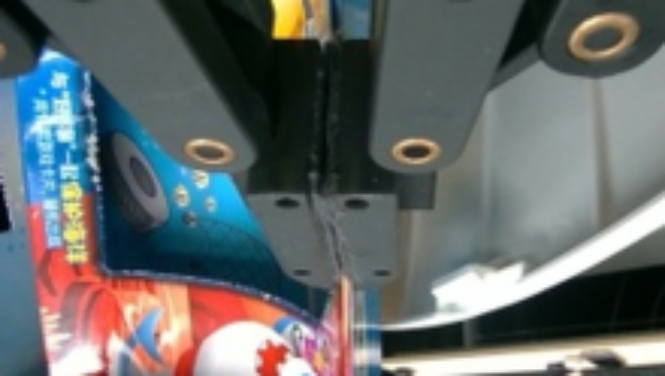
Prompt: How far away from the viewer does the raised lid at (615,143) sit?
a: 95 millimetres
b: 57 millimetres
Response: a

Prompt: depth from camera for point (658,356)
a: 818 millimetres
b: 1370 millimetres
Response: b

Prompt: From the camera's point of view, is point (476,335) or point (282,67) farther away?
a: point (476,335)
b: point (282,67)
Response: a

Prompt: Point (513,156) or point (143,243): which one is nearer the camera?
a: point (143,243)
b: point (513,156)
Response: b

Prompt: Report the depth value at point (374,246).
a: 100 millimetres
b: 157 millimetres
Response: a

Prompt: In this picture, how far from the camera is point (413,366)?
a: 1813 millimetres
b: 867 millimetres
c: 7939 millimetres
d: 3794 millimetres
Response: a

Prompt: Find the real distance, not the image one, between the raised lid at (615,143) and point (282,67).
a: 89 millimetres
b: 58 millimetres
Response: b

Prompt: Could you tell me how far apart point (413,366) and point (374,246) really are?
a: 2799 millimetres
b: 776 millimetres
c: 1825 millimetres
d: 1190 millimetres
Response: c

